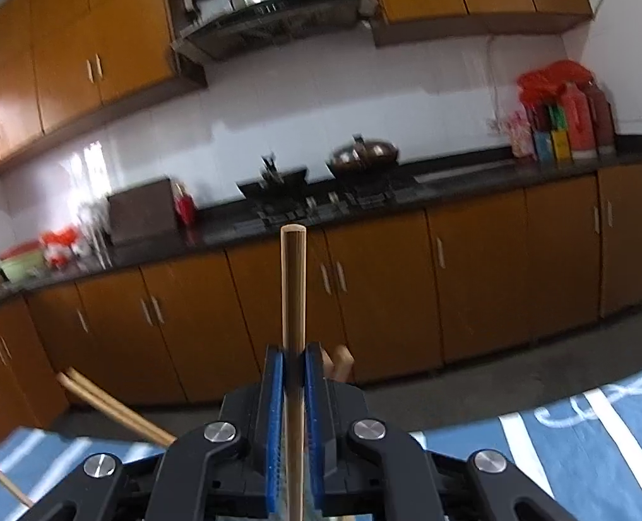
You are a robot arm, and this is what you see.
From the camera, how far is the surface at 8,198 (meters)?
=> Close to 2.005 meters.
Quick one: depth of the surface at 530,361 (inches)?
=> I'd estimate 57.6 inches.
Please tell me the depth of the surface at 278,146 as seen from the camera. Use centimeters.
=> Approximately 187.4 centimeters.
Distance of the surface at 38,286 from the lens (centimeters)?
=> Close to 152.4 centimeters.
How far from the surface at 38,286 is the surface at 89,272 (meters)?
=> I get 0.367 meters.
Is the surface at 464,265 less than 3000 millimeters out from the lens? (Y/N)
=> Y
